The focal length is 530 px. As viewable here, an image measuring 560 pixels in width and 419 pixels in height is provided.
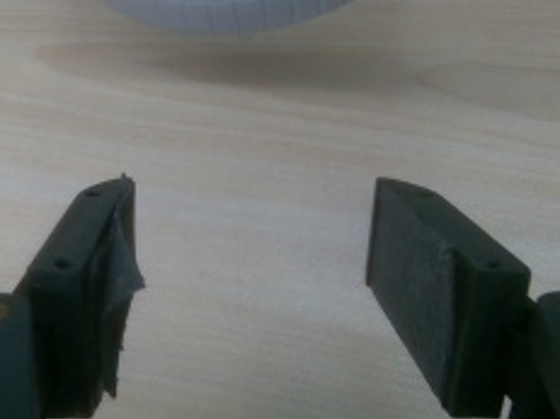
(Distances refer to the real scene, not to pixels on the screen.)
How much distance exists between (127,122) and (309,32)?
0.074 metres

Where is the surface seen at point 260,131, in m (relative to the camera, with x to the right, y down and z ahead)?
(-0.007, -0.026, 0.177)

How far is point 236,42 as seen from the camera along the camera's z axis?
193mm

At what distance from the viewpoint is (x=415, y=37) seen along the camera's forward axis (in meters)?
0.189

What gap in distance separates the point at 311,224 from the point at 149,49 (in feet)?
0.308

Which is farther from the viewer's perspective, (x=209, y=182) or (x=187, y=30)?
(x=187, y=30)

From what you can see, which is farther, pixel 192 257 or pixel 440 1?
pixel 440 1

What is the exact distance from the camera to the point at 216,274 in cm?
15.9

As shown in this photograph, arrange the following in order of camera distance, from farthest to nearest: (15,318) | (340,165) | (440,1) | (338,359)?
1. (440,1)
2. (340,165)
3. (338,359)
4. (15,318)

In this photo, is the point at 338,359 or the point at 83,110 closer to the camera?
the point at 338,359

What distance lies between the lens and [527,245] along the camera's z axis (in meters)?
0.158

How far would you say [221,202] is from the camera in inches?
6.62

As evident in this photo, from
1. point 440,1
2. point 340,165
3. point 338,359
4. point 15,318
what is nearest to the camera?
point 15,318

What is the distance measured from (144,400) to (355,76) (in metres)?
0.124

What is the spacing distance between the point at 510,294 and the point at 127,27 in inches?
6.90

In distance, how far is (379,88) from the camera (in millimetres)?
181

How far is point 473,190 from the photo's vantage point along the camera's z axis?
165mm

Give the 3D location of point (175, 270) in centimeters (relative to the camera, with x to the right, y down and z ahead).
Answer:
(-3.2, 1.9, 16.0)

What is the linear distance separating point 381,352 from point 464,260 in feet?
0.254

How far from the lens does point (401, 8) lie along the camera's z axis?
0.194 m

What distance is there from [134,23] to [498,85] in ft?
0.438

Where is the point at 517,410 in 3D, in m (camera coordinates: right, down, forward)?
(0.031, 0.027, 0.077)

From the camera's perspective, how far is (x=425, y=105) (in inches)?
7.00
